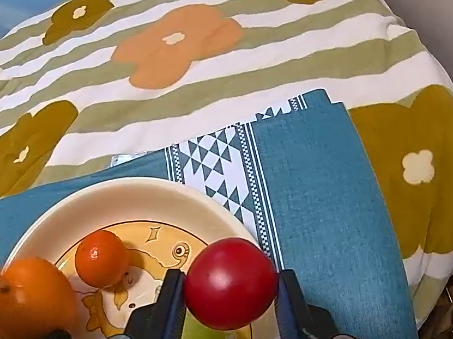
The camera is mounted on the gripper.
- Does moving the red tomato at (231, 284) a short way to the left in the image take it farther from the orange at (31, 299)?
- no
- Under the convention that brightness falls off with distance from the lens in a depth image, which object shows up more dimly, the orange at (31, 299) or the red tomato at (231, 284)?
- the orange
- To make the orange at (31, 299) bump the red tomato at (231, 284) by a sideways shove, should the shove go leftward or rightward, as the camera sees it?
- rightward
